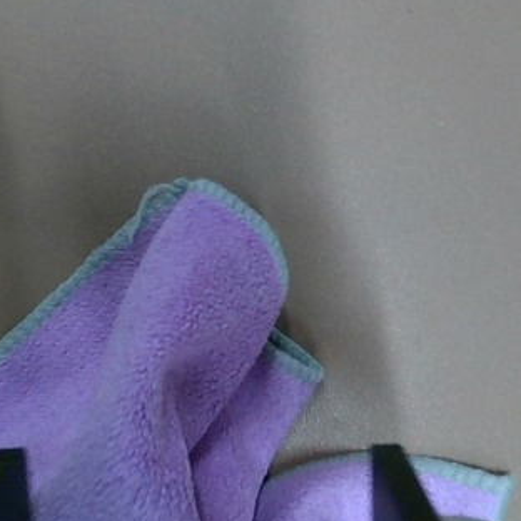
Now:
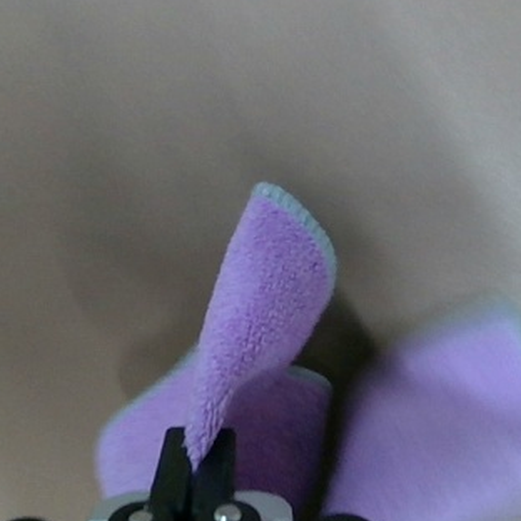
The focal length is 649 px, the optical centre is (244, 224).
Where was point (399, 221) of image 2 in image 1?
[244, 51]
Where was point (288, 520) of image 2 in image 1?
on the gripper
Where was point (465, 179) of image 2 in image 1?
[331, 28]
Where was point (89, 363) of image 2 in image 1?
out of view
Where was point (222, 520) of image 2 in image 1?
on the gripper
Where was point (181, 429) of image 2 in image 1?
on the gripper
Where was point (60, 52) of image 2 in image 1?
out of view
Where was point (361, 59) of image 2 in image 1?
out of view
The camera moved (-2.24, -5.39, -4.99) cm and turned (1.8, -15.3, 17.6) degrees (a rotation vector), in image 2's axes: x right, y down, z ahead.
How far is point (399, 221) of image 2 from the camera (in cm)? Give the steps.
Same point in image 1: (244, 51)
Lens distortion: small
Corrected for the turn = (244, 51) rotated by (-1.8, 15.3, -17.6) degrees = (367, 50)
Parallax in y = 50 − 221 = -171 px
Pixels from centre = 50 − 224 = -174 px
Depth = (focal length × move down − pixels from centre × move ahead) ÷ parallax = (649 × (-5.39) − (-174) × (-4.99)) ÷ (-171) = (-3498.11 − 868.26) ÷ (-171) = -4366.37 ÷ (-171) = 25.5 cm
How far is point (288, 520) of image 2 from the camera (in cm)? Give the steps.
Same point in image 1: it moves with the camera, so can't triangulate
Depth by eye ≈ 12.4 cm
